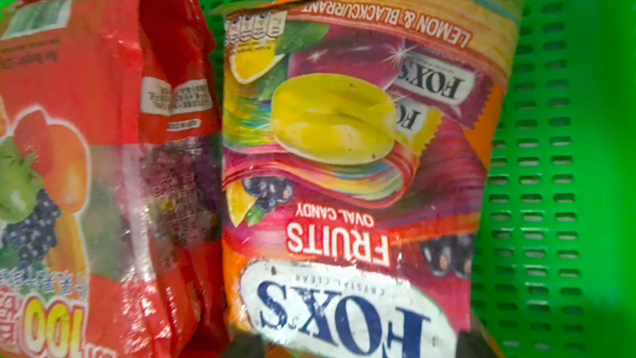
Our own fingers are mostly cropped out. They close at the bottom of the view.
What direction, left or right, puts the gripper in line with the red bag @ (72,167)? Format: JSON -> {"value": "left"}
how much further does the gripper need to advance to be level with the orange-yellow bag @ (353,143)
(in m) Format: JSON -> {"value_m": 0.056}
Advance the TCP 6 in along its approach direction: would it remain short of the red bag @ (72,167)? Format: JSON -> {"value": false}
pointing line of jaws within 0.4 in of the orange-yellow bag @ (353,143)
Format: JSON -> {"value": false}
